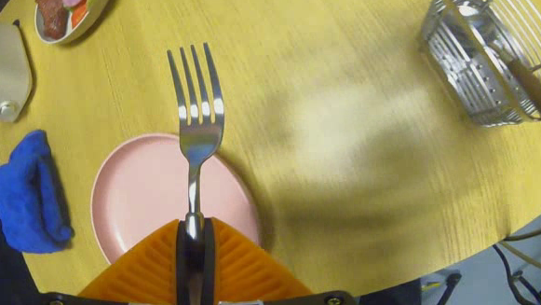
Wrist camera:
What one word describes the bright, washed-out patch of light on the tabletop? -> Glare
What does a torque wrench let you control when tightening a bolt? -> How tightly it is turned
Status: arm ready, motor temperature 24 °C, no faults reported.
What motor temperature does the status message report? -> 24 °C
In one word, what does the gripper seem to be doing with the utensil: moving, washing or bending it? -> Moving
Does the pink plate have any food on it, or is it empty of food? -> The pink plate is empty of food.
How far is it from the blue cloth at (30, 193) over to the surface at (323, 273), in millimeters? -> 346
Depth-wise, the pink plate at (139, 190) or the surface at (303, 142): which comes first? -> surface at (303, 142)
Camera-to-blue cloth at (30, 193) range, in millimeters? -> 293
